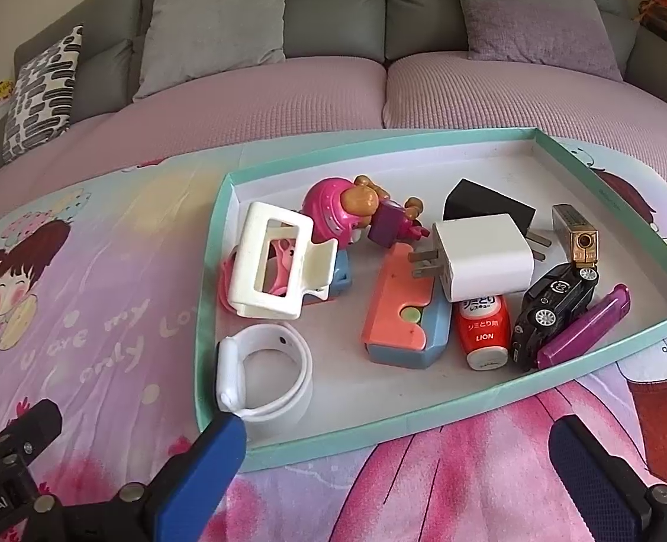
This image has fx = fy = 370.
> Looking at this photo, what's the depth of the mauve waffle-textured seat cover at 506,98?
44.4 centimetres
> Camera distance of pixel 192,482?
7.3 centimetres
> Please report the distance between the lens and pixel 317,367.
18.4 centimetres
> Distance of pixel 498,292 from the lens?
16.1 centimetres
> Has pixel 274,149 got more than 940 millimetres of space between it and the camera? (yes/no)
no
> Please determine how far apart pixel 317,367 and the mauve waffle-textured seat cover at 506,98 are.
47.3 centimetres
